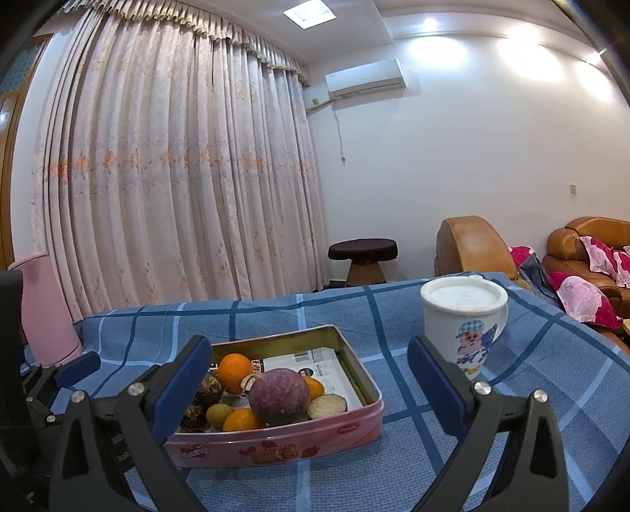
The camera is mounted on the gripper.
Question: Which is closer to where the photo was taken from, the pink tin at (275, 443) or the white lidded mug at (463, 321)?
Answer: I'd say the pink tin.

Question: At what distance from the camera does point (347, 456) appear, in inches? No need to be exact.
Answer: Its depth is about 6 in.

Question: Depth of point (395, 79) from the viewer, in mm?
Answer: Close to 1661 mm.

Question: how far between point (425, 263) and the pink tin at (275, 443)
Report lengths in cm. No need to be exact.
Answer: About 248 cm.

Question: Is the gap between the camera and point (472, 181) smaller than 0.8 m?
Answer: No

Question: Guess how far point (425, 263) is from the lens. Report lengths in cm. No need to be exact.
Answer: Somewhere near 229 cm.

